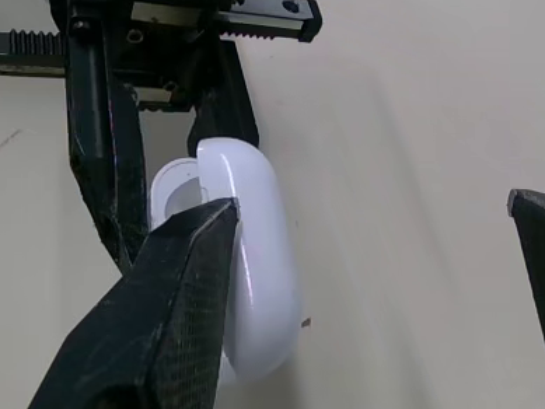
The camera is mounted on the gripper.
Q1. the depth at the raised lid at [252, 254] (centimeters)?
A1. 10.1 cm

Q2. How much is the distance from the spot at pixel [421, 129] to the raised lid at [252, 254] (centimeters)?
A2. 22.2 cm

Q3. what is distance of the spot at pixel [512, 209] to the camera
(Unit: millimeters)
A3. 102 mm

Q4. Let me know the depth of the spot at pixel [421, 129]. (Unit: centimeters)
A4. 29.9 cm

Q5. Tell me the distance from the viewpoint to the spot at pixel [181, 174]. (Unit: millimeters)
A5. 125 mm

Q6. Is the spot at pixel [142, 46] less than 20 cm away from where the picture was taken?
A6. Yep

